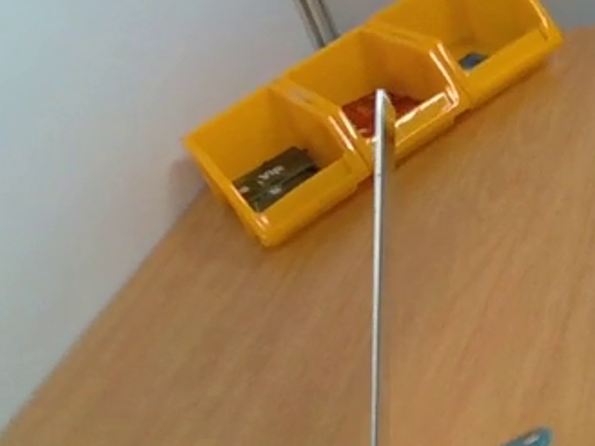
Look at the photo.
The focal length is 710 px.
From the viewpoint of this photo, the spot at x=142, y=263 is 75.9 cm away.
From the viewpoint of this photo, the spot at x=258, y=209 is 71.4 cm away.
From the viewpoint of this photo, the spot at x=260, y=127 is 77.9 cm away.
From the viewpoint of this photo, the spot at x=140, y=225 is 76.5 cm away.
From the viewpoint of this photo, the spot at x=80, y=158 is 70.8 cm away.
